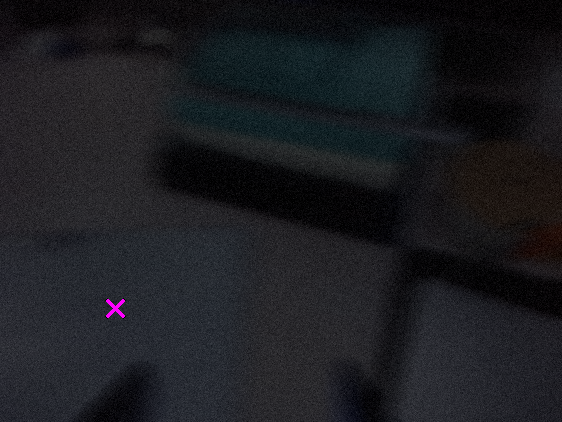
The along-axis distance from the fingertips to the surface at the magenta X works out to twenty-two centimetres.
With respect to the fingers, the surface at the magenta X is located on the left.
